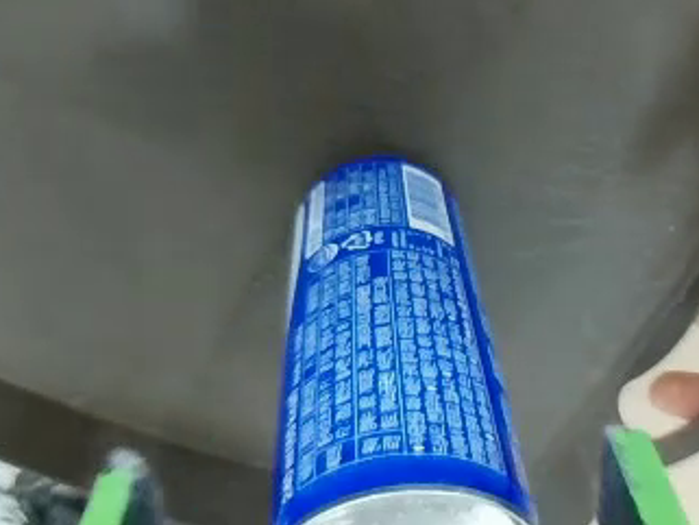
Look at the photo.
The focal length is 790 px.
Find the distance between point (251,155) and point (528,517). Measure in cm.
Around 14.3 centimetres.
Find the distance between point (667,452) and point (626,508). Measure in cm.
Around 17.5 centimetres.
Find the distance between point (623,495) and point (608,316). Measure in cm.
Around 16.1 centimetres.
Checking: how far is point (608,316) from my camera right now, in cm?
Roughly 27.3 centimetres.
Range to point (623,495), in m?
0.121 metres.
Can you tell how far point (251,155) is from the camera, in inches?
It's roughly 9.4 inches from the lens.
